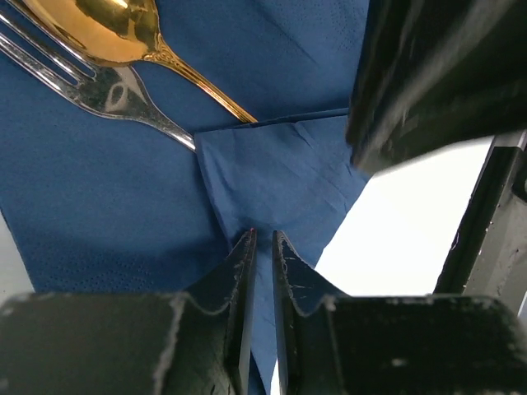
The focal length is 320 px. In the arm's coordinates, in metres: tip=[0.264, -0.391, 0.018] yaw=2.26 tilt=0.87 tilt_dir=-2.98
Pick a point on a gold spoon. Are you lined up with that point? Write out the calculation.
Gold spoon: pixel (116, 33)
Going straight down, the gripper lands at: (252, 233)
Error right in the picture ≈ -0.056 m
Error up in the picture ≈ 0.081 m
Picture right, in the arm's axes = (cos(yaw), sin(yaw)) = (cos(2.26), sin(2.26)) = (-0.636, 0.772)
Picture up, in the arm's axes = (-sin(yaw), cos(yaw)) = (-0.772, -0.636)
Move = error right × picture right + error up × picture up = -0.056 × (-0.636, 0.772) + 0.081 × (-0.772, -0.636) = (-0.027, -0.095) m
New position = tip + move = (0.264, -0.391) + (-0.027, -0.095) = (0.237, -0.486) m
Distance to move = √((-0.027)² + (-0.095)²) = 0.099 m
Lined up (within 0.02 m)? 0.099 ≥ 0.02, so no
